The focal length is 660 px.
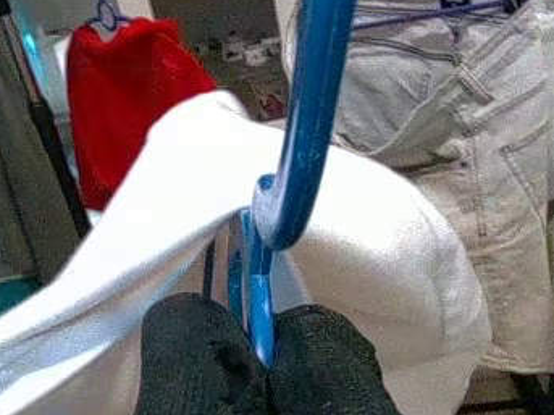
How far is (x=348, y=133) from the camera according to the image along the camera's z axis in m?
0.91

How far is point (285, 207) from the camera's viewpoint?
0.245 ft

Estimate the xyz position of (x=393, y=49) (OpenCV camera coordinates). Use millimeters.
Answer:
(140, -194, 847)

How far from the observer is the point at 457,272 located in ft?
0.55

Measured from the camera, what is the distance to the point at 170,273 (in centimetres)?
11.6

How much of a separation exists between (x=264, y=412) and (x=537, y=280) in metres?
0.81

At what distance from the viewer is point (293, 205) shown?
0.07m

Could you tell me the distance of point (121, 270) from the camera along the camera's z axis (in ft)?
0.37

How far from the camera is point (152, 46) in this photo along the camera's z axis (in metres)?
0.78

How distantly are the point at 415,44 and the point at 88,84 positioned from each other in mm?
424

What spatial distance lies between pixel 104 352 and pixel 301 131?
0.07 metres

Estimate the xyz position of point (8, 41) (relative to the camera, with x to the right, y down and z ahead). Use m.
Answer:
(-0.354, -0.219, 0.842)

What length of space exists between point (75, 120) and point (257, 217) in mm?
880

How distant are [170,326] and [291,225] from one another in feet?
0.07

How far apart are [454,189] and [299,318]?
729 millimetres

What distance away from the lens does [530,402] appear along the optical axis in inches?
42.06

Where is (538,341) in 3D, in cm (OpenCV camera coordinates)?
(32.8, 17.1, 84.8)

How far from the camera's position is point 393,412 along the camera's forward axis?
0.223 ft
